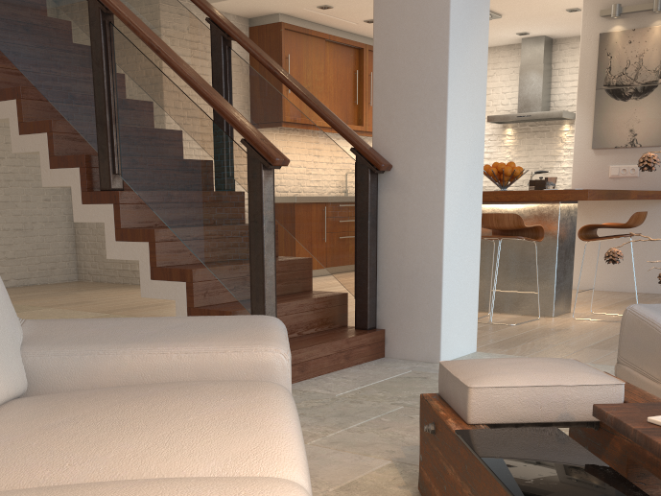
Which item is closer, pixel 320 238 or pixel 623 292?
pixel 320 238

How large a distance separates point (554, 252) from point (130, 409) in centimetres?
503

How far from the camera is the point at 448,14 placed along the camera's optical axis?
4.41 m

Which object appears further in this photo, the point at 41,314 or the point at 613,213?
the point at 613,213

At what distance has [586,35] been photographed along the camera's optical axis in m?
8.25

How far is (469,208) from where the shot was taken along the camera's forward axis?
4689 mm

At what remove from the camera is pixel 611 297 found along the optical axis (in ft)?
24.9

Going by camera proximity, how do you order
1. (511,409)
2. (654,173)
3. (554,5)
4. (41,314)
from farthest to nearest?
(554,5) > (654,173) > (41,314) > (511,409)

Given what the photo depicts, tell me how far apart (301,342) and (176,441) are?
276cm

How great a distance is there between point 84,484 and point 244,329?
1.06 metres

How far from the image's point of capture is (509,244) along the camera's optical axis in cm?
649

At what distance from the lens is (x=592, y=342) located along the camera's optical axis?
17.0 ft

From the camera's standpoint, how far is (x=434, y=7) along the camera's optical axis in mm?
4455

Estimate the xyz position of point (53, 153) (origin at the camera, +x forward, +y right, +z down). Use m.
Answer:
(4.68, -1.51, -0.50)

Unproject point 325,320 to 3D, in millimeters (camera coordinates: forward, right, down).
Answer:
(4643, -26, 402)

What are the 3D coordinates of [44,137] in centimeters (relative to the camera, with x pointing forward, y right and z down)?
(471, -156, -59)

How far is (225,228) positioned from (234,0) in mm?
5396

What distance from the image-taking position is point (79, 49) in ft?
15.0

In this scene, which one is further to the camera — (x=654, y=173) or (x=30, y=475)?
(x=654, y=173)

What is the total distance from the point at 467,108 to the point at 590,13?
13.8 ft

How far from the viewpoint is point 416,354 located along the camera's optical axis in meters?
4.58

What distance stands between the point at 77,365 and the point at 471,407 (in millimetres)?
1016

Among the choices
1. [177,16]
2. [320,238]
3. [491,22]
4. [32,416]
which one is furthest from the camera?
[491,22]
